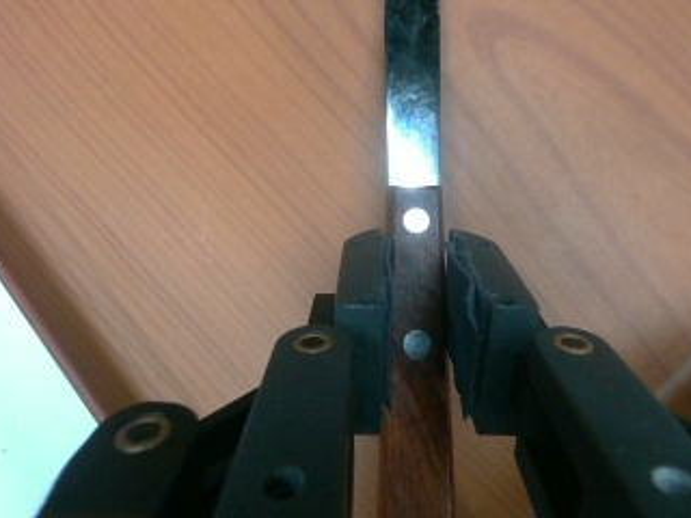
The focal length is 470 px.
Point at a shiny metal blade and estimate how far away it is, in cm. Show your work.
Pixel: (409, 126)
Opposite edges: (387, 93), (439, 93)
Apparent size = 439 - 387 = 52 px
Real size ≈ 1.1 cm
Distance = focal length * real size / apparent size = 470 * 1.1 / 52 = 9.9 cm
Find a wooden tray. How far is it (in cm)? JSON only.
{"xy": [152, 132], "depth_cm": 13.1}
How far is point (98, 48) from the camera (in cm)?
13.5
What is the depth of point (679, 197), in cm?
12.4
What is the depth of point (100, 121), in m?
0.13
